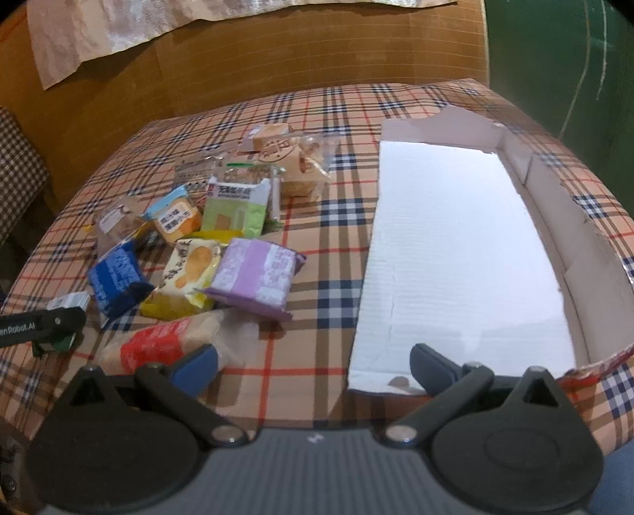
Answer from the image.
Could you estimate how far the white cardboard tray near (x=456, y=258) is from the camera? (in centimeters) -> 21.0 centimeters.
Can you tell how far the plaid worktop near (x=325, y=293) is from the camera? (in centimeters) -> 20.7 centimeters.
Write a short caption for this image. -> A gripper in front of a pile of small packages and an empty cardboard box on a checked tablecloth.
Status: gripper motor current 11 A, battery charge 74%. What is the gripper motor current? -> The gripper motor current is 11 A.
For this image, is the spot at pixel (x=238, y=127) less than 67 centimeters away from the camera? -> Yep.
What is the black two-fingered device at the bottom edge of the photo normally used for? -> Gripping and picking up objects
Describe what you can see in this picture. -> A black gripper faces a table with a checked cloth, where a pile of small packaged items sits on the left and an empty open cardboard box lies on the right.
